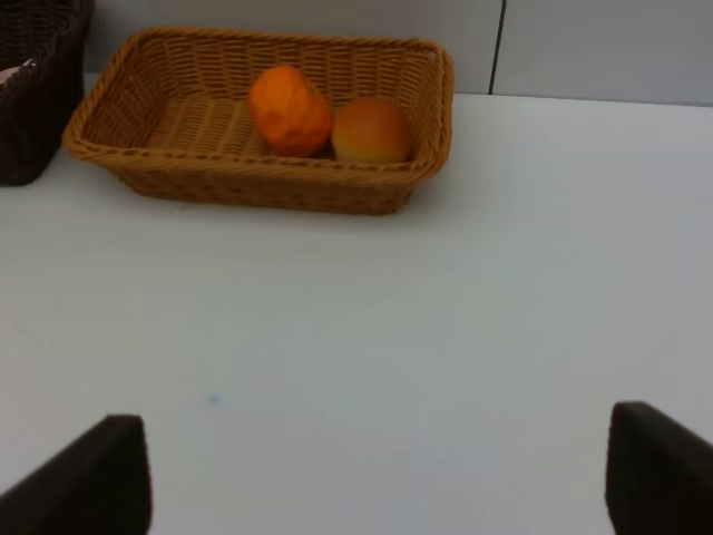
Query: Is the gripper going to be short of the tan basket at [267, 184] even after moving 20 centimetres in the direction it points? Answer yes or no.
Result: Yes
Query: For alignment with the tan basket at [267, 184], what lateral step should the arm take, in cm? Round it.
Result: Left: 6 centimetres
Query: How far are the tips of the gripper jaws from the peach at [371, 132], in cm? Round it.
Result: 39 centimetres
